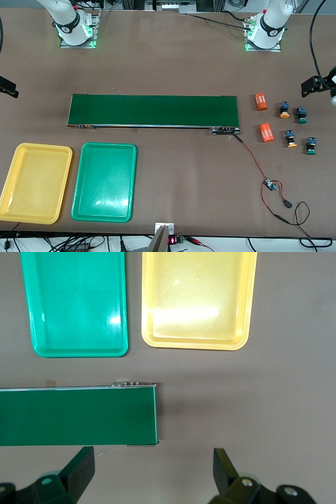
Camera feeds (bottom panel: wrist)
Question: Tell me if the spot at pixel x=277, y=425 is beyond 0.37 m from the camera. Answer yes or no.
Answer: yes

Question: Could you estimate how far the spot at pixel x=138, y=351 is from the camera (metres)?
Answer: 0.544 m

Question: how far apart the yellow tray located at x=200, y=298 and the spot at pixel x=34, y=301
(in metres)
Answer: 0.424 m

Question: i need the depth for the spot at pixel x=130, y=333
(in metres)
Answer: 0.535 m

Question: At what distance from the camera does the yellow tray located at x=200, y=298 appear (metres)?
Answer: 0.511 m

